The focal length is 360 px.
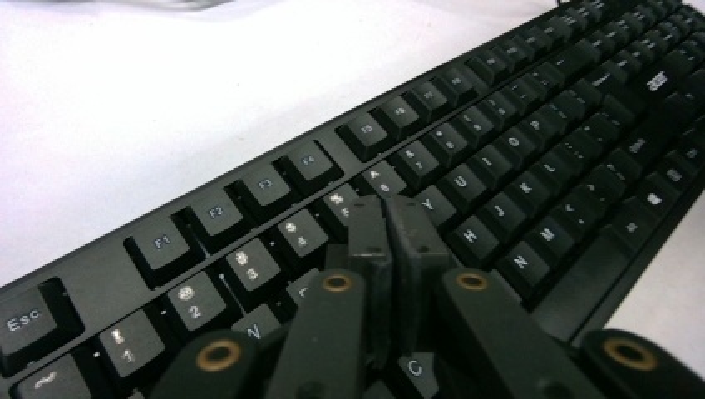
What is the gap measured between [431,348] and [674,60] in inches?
10.44

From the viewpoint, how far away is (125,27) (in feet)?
0.593

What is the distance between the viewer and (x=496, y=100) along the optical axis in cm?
16.9

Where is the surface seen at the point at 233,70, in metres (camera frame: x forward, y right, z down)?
(0.179, -0.058, -0.064)

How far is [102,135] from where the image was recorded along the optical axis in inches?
5.84

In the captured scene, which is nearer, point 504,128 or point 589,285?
point 589,285

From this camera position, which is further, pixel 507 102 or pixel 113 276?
pixel 507 102

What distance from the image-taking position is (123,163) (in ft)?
0.472

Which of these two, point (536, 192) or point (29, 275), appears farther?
point (536, 192)

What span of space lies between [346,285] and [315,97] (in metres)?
0.131

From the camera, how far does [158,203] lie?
0.454 feet

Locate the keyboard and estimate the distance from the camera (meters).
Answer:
(516, 142), 0.159 meters

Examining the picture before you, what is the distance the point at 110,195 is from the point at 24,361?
0.062 metres

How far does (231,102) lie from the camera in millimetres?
169

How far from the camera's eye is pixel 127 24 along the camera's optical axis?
0.182 metres

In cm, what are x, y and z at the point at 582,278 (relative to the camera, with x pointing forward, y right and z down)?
(13.5, 8.8, 3.0)

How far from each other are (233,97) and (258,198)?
0.073 metres

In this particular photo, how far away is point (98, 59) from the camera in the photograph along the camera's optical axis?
168mm
